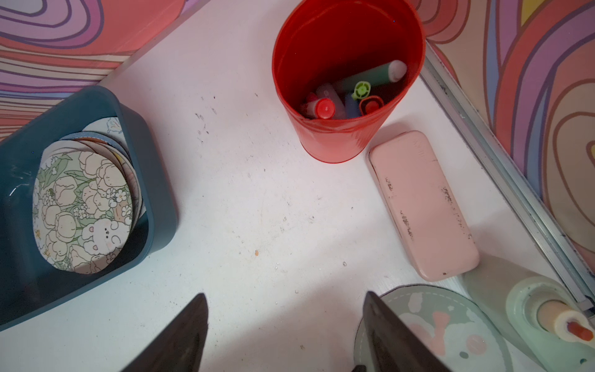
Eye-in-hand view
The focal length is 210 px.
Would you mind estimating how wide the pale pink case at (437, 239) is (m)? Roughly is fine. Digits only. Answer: 0.07
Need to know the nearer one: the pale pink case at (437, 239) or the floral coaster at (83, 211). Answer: pale pink case
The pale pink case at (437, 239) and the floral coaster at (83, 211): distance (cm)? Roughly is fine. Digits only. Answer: 50
